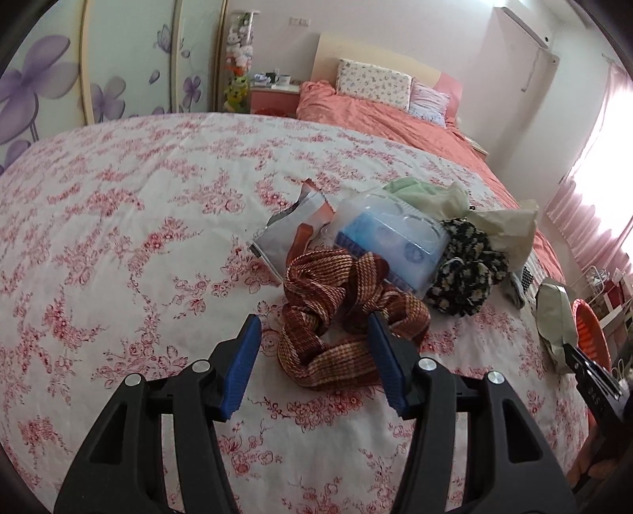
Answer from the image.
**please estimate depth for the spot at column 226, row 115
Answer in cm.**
34.4cm.

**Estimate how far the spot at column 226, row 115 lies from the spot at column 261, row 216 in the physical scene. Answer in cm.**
27.6cm.

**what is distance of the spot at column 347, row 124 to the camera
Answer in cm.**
117.1cm.

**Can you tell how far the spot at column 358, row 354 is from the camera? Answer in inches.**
4.4in.

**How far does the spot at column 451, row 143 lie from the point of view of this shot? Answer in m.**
1.516m.

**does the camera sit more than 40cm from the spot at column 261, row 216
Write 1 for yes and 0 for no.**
0

